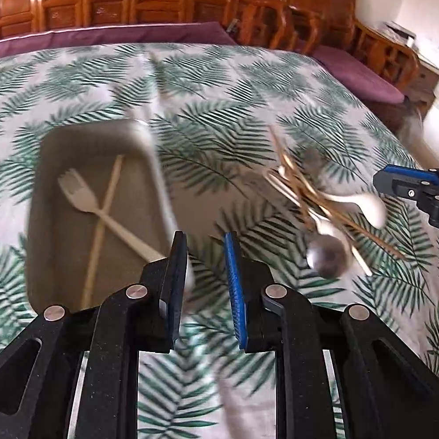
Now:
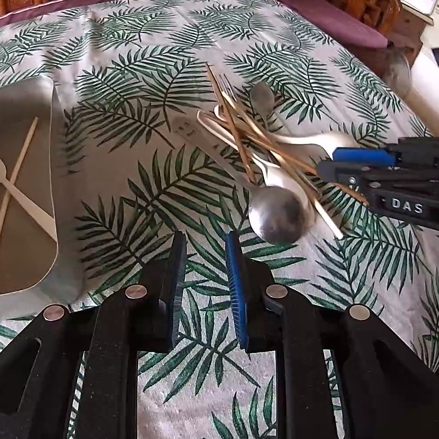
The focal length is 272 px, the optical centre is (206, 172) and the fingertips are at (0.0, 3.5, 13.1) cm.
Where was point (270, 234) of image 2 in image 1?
[321, 269]
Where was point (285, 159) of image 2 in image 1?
[331, 213]
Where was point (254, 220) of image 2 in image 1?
[310, 258]
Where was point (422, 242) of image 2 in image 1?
[427, 281]
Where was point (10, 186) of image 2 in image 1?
[105, 216]
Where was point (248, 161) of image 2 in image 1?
[306, 214]
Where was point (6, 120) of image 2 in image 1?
[95, 153]
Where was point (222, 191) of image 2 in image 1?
[287, 236]
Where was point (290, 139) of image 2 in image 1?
[333, 197]
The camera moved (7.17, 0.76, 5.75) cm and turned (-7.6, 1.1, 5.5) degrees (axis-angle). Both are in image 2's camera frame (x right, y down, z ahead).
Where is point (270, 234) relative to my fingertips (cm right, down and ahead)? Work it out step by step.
Match in image 1: (321, 269)
Lens distortion: too large to triangulate
Estimated depth ≈ 19.8 cm
Right of the camera ≈ 4.8 cm
Down from the camera ≈ 4.7 cm
Offset = (right, down, depth) - fingertips = (4.8, 4.7, 19.8) - (0.0, 3.5, 13.1) = (4.8, 1.2, 6.7) cm
Is that point where the fingertips would close? no
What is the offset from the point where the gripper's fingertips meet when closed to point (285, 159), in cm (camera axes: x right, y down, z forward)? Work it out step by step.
Match in image 1: (331, 213)
Lens distortion: too large to triangulate
Estimated depth ≈ 24.7 cm
Right of the camera ≈ 7.4 cm
Down from the camera ≈ -1.2 cm
Offset = (right, down, depth) - fingertips = (7.4, -1.2, 24.7) - (0.0, 3.5, 13.1) = (7.4, -4.7, 11.6) cm
Is that point where the fingertips would close? no
